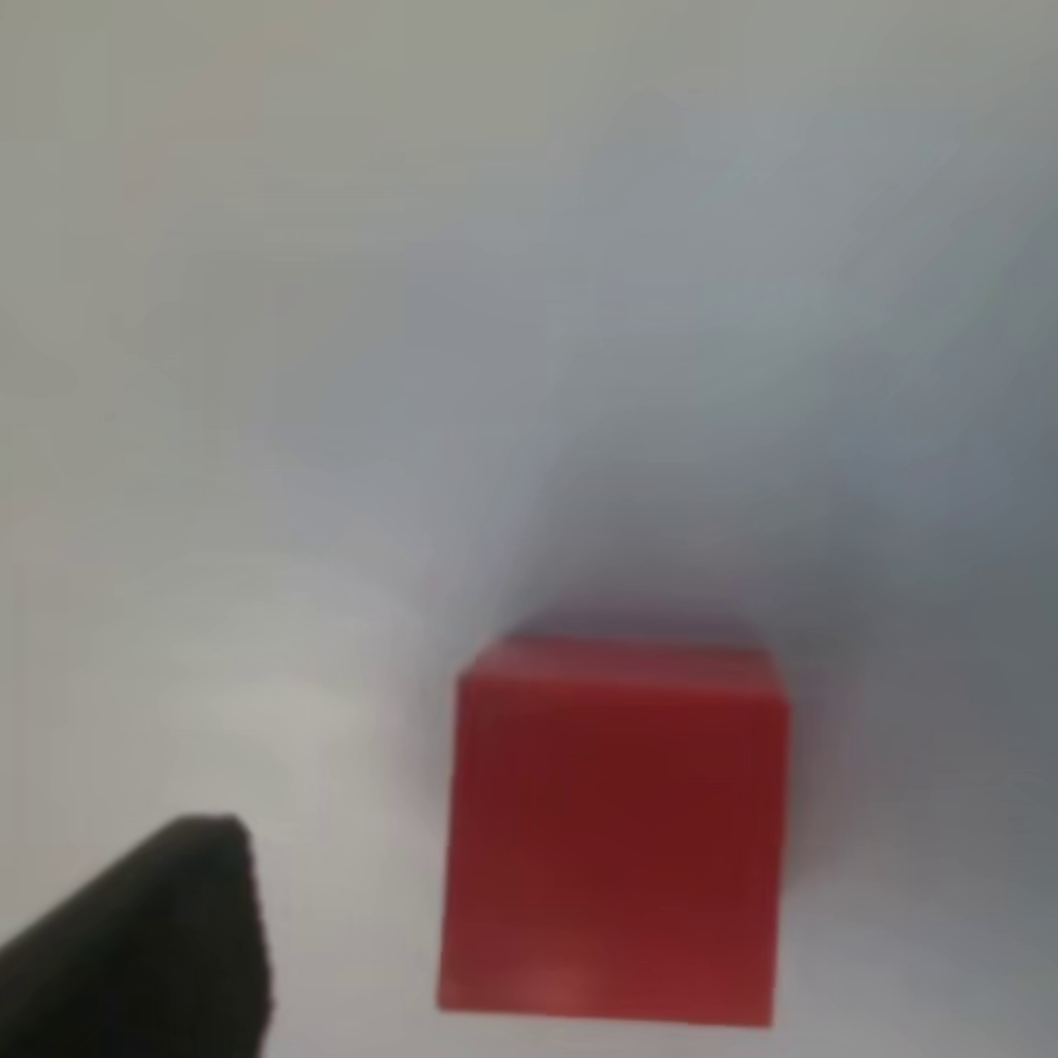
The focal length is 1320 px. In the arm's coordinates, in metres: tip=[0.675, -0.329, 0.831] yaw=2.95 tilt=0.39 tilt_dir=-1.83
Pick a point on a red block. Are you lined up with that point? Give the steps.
Red block: pixel (616, 843)
Going straight down, the gripper lands at: (715, 804)
Offset right in the image: about -0.012 m
Offset up in the image: about -0.004 m
Image right, in the arm's axes = (cos(yaw), sin(yaw)) = (cos(2.95), sin(2.95)) = (-0.982, 0.190)
Image up, in the arm's axes = (-sin(yaw), cos(yaw)) = (-0.190, -0.982)
Move = offset right * image right + offset up * image up = -0.012 * (-0.982, 0.190) + (-0.004) * (-0.190, -0.982) = (0.013, 0.002) m
Target = tip + move = (0.675, -0.329) + (0.013, 0.002) = (0.688, -0.327) m
Length of the move = sqrt(0.013^2 + 0.002^2) = 0.013 m
Lined up (within 0.02 m)? 0.013 < 0.02, so yes
